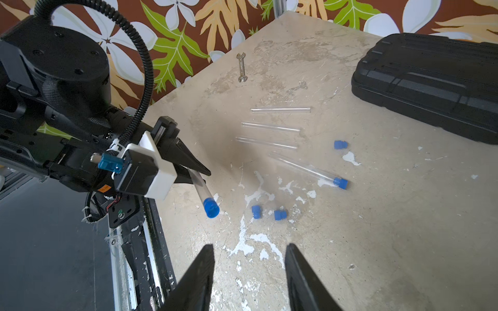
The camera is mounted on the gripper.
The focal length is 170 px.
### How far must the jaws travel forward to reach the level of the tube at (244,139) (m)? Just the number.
0.332

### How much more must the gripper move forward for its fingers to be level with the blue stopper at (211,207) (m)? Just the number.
0.098

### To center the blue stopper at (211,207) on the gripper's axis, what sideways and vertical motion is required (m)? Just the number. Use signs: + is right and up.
(-0.045, -0.059)

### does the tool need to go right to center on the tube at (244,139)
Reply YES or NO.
NO

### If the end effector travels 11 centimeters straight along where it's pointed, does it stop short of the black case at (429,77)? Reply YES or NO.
YES

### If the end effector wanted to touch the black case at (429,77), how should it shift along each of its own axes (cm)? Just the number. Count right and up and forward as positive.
(+29.8, +6.7, +25.1)

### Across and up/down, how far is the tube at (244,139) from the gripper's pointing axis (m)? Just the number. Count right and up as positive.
(-0.011, -0.071)

